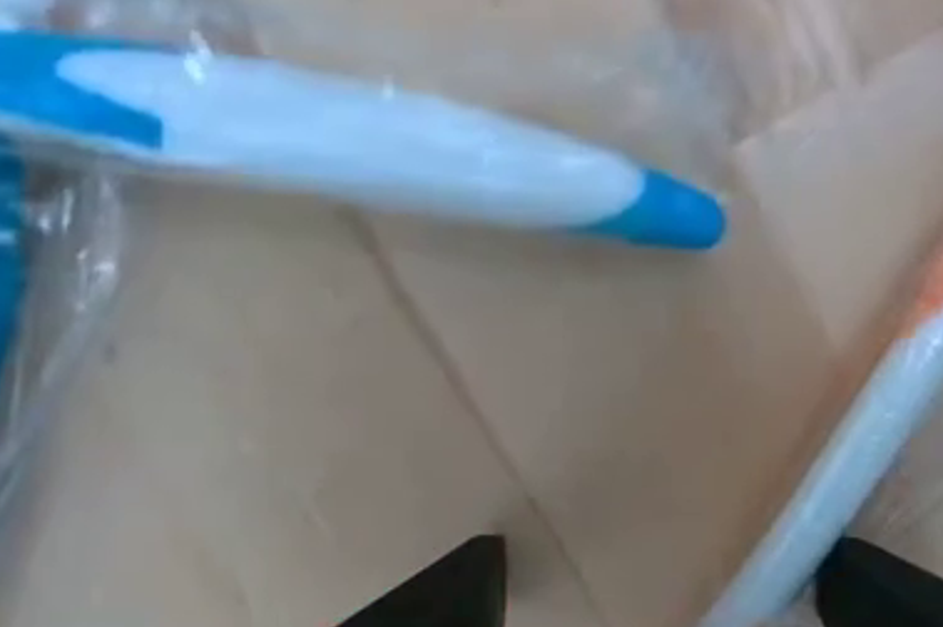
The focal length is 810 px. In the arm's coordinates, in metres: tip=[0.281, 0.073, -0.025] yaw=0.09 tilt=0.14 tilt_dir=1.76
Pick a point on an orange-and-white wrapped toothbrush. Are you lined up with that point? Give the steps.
Orange-and-white wrapped toothbrush: at (854, 488)
Where the gripper would land: (670, 568)
Error right in the image ~ 0.019 m
Error up in the image ~ 0.015 m
Image right, in the arm's axes = (cos(yaw), sin(yaw)) = (cos(0.09), sin(0.09)) = (0.996, 0.090)
Image up, in the arm's axes = (-sin(yaw), cos(yaw)) = (-0.090, 0.996)
Move = error right * image right + error up * image up = 0.019 * (0.996, 0.090) + 0.015 * (-0.090, 0.996) = (0.018, 0.017) m
Target = tip + move = (0.281, 0.073) + (0.018, 0.017) = (0.299, 0.090) m
Length of the move = sqrt(0.018**2 + 0.017**2) = 0.025 m
Lined up (within 0.02 m)? 0.025 >= 0.02, so no
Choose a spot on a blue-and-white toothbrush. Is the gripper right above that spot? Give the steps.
Blue-and-white toothbrush: at (294, 118)
Where the gripper would land: (670, 568)
Error right in the image ~ -0.038 m
Error up in the image ~ 0.054 m
Image right, in the arm's axes = (cos(yaw), sin(yaw)) = (cos(0.09), sin(0.09)) = (0.996, 0.090)
Image up, in the arm's axes = (-sin(yaw), cos(yaw)) = (-0.090, 0.996)
Move = error right * image right + error up * image up = -0.038 * (0.996, 0.090) + 0.054 * (-0.090, 0.996) = (-0.043, 0.050) m
Target = tip + move = (0.281, 0.073) + (-0.043, 0.050) = (0.238, 0.123) m
Length of the move = sqrt((-0.043)**2 + 0.050**2) = 0.066 m
Lined up (within 0.02 m)? 0.066 >= 0.02, so no
